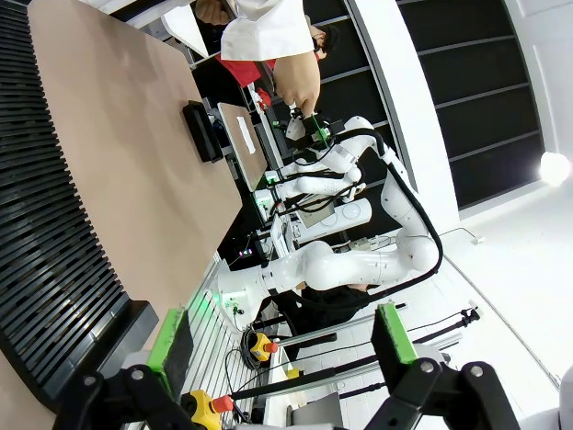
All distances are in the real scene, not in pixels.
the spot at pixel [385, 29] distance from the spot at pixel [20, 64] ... 474 cm
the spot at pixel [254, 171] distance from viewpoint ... 233 cm
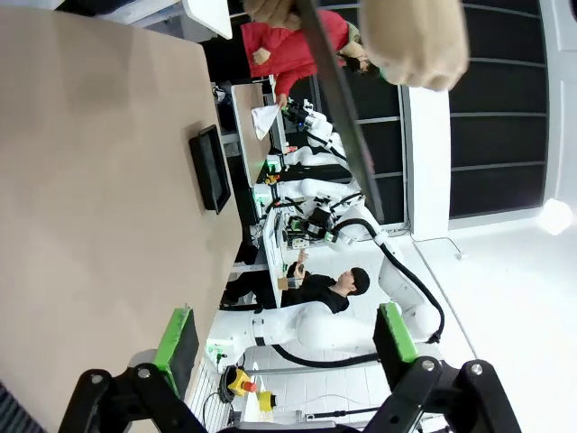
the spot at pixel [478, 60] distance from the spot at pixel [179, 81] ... 484 cm
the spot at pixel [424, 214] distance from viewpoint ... 476 cm
